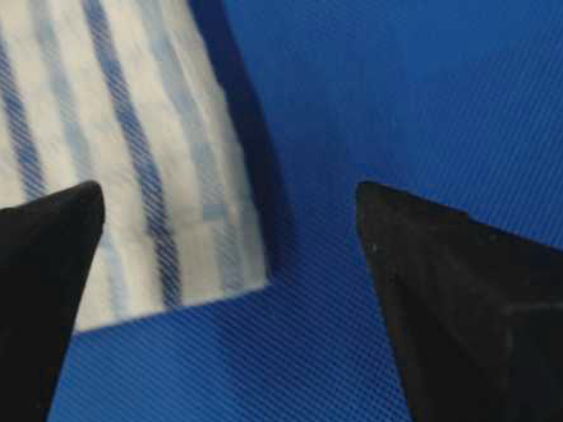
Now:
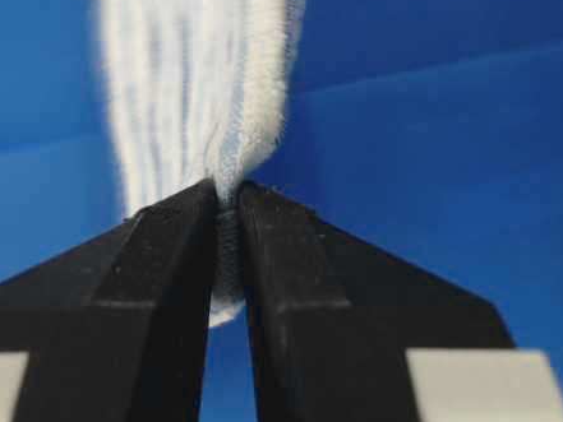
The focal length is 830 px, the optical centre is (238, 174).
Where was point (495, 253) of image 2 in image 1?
[473, 87]
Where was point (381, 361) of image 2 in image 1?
on the gripper
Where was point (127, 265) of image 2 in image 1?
on the gripper
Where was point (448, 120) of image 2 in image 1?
out of view
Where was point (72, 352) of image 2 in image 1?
on the gripper
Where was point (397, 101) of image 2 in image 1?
out of view
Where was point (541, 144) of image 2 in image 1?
out of view
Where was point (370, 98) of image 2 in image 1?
out of view
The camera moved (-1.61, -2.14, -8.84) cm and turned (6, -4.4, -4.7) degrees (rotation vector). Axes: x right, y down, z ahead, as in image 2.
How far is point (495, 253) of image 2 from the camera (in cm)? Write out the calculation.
In image 1: (473, 87)
Lens distortion: small
Corrected for the turn = (473, 87) rotated by (-6, 4.4, 4.7) degrees = (545, 196)
Shift in y = 196 - 253 = -57 px
Pixels from centre = 196 - 174 = 22 px
Depth = (focal length * move down - pixels from centre * move ahead) / shift = (830 * (-2.14) - 22 * (-8.84)) / (-57) = (-1776.2 - (-194.48)) / (-57) = -1581.72 / (-57) = 27.7 cm
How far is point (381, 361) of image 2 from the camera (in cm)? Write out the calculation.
In image 1: it moves with the camera, so can't triangulate
Estimated depth ~ 7.6 cm
